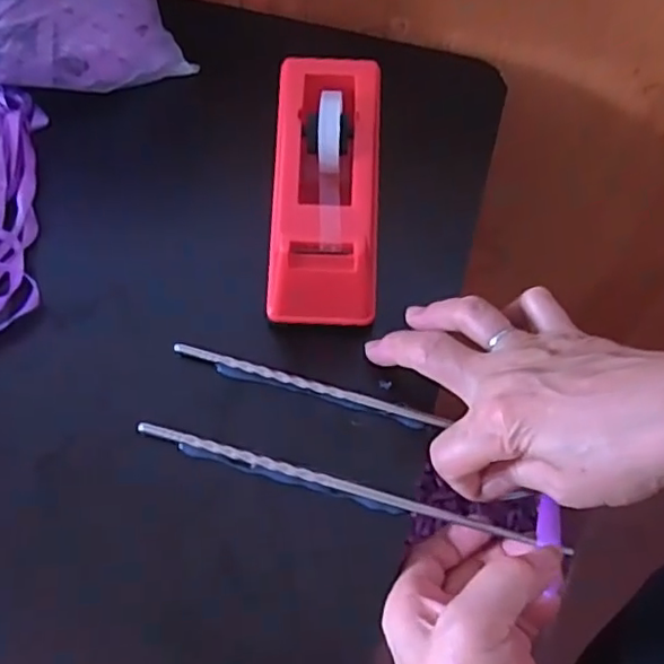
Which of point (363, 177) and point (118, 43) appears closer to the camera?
point (363, 177)

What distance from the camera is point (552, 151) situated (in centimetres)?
60.3

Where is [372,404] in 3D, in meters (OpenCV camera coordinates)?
(0.021, 0.039, 0.367)

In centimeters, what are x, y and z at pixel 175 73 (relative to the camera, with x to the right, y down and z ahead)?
(-11.4, -18.8, 50.0)

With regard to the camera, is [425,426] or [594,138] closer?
[425,426]

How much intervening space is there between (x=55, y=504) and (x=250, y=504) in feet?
0.318

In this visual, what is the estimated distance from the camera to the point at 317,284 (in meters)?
0.357

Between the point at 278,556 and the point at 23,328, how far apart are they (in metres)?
0.200

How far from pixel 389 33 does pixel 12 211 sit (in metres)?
0.320

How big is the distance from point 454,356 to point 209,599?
0.160 metres

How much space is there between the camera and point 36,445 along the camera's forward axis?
0.354 m

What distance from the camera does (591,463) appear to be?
268 millimetres

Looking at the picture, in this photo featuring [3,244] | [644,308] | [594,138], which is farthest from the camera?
[644,308]

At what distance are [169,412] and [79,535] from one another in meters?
0.073

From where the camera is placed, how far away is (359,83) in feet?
1.312

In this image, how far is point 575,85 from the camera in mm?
539

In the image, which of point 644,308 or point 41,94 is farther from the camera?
point 644,308

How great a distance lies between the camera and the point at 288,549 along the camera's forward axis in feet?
1.085

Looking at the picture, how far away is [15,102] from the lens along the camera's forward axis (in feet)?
1.488

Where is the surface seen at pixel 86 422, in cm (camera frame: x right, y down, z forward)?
(-12.9, 4.8, 35.9)

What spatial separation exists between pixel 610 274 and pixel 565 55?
261mm

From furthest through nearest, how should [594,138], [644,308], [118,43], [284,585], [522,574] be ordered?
[644,308], [594,138], [118,43], [284,585], [522,574]

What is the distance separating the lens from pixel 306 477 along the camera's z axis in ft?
1.131
